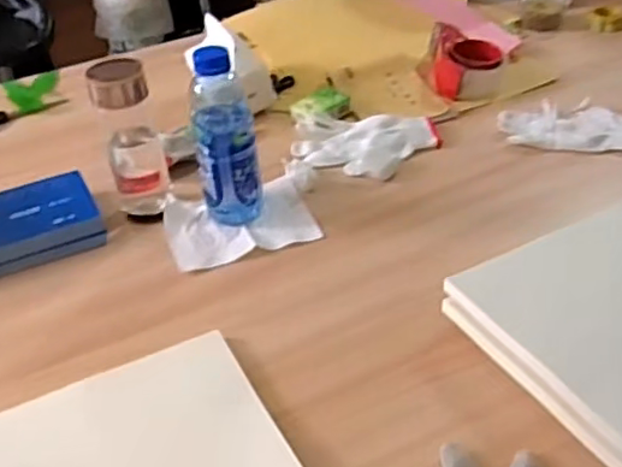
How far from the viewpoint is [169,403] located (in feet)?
2.050

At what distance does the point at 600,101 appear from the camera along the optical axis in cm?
104.2

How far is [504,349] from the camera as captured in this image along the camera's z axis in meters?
0.622

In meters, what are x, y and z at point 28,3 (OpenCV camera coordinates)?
(-0.807, -0.656, 2.043)

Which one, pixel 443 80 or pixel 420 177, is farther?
pixel 443 80

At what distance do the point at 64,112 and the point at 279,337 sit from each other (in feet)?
2.027

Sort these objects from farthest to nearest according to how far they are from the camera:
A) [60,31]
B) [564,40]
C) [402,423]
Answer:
[60,31]
[564,40]
[402,423]

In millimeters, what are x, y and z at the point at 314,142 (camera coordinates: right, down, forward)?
(5, -124, 972)

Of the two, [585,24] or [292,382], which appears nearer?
[292,382]

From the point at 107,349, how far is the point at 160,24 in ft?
7.059

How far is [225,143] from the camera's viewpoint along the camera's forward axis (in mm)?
783

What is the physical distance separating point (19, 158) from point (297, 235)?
468mm

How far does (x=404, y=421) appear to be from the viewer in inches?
23.81

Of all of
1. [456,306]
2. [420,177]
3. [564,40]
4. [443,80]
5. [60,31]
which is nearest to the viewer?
[456,306]

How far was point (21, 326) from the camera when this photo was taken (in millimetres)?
743

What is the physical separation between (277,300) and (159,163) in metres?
0.243

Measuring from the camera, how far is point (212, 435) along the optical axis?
1.947 ft

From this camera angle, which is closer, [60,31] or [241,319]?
[241,319]

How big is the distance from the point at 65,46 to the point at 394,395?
89.80 inches

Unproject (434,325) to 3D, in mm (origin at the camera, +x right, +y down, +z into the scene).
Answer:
(120, 89, 682)

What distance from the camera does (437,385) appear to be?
63.2 centimetres

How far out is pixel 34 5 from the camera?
2030mm

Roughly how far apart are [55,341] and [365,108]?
549 millimetres
